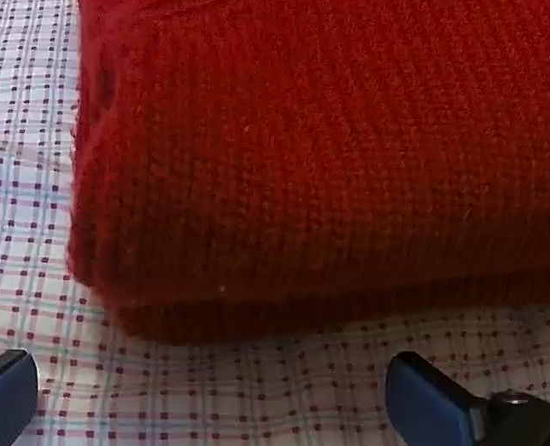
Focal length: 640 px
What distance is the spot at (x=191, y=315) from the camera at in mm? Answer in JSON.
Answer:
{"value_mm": 144}
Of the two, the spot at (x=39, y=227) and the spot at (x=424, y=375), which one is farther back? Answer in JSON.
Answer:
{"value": "spot at (x=39, y=227)"}
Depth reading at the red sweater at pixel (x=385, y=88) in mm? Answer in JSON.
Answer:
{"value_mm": 130}
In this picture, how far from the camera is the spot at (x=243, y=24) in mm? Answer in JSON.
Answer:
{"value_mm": 135}
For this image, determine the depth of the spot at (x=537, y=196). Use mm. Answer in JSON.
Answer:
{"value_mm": 124}
